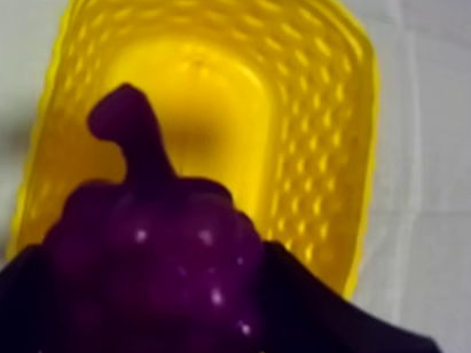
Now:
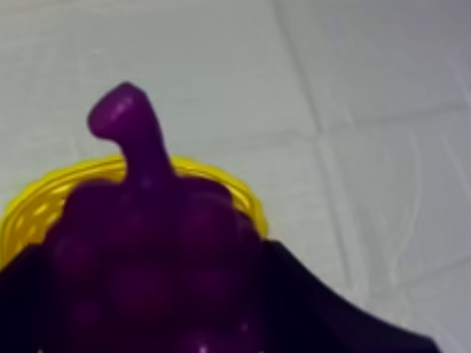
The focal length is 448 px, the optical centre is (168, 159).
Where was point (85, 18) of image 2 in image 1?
out of view
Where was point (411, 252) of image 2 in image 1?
[466, 183]
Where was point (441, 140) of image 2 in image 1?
out of view
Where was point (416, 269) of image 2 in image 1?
[466, 202]
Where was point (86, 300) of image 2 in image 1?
on the gripper
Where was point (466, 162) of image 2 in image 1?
out of view
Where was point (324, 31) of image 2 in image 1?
out of view
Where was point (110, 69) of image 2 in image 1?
out of view
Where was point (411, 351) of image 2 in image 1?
on the gripper
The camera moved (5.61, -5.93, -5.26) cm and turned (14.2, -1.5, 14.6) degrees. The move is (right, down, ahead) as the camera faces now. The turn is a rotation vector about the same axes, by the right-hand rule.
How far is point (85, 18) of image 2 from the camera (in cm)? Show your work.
Match in image 1: out of view, so can't triangulate
Estimated depth ≈ 46.8 cm
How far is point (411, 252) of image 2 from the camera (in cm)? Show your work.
Match in image 1: (466, 183)
Lens distortion: too large to triangulate
Estimated depth ≈ 39.4 cm
